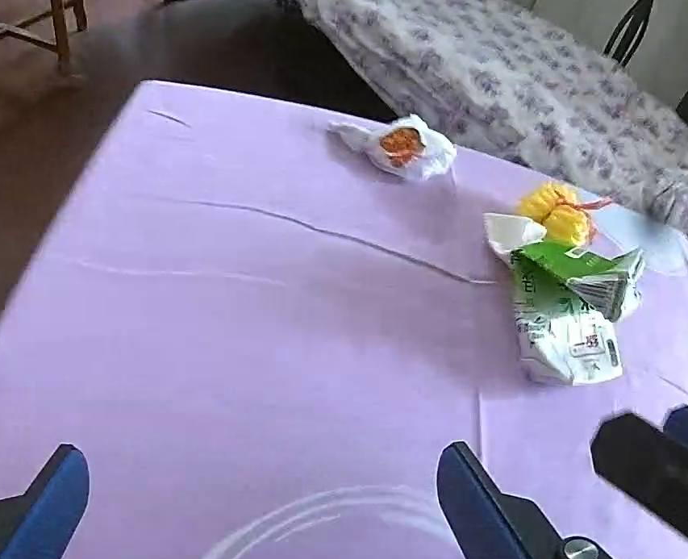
**In terms of depth, which comes first from the camera: the worktop near (264, 333) or point (198, 207)? Not visible? Then just say 'can't see it'.**
That would be the worktop near (264, 333).

